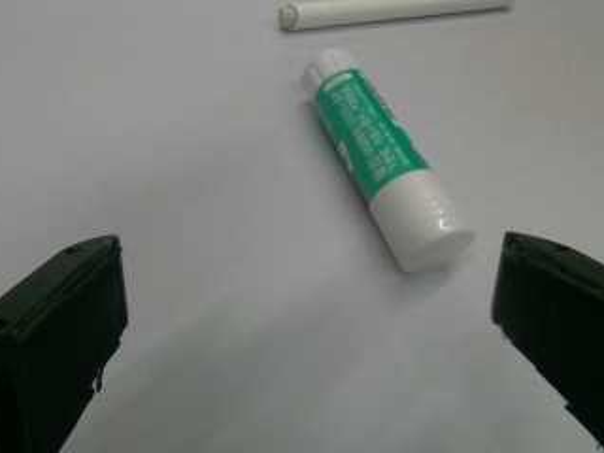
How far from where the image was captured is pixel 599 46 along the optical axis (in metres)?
0.246

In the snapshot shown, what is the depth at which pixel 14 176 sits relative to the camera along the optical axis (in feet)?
0.494

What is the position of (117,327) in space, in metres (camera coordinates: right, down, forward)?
(-0.039, 0.021, 0.084)

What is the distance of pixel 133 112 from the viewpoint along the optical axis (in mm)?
176

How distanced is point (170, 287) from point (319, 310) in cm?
5.0

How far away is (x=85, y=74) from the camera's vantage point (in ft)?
0.611

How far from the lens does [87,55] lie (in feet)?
0.636

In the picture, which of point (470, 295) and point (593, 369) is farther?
point (470, 295)

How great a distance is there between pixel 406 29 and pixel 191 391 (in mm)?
219

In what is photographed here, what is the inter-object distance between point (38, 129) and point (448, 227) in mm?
166

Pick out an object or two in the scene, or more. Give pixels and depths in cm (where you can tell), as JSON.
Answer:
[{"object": "green-and-white glue stick", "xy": [380, 155], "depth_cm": 14.5}, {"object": "white pen", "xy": [395, 12]}]

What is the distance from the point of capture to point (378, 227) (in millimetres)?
158

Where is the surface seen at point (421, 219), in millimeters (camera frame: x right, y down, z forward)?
(38, -2, 133)

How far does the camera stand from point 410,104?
0.200 metres

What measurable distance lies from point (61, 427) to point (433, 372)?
0.343 ft

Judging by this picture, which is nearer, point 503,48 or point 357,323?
point 357,323

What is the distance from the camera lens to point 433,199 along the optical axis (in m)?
0.136

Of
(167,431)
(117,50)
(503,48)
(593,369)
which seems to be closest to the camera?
(593,369)
